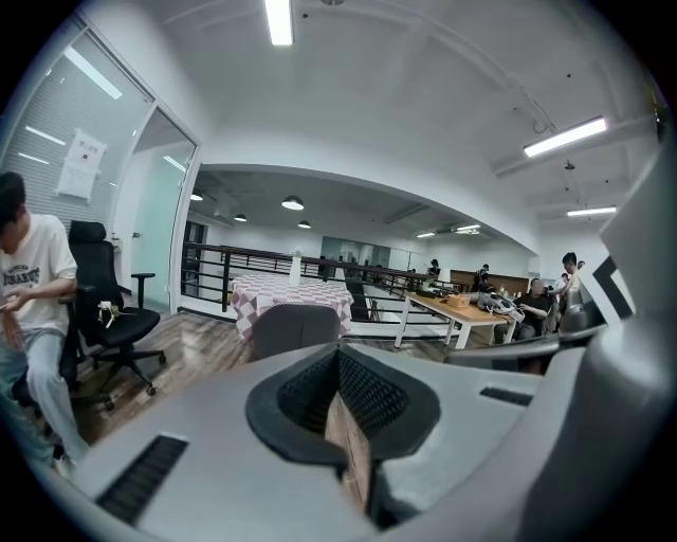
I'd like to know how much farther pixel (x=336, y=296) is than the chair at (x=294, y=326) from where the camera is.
51 cm.
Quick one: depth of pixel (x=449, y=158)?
209 cm.
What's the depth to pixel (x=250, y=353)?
135 cm.
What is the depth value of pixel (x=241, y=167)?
185 cm.
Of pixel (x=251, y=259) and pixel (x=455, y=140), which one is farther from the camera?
Pixel (x=251, y=259).
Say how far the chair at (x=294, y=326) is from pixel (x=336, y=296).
55 cm.
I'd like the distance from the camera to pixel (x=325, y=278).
207 cm.
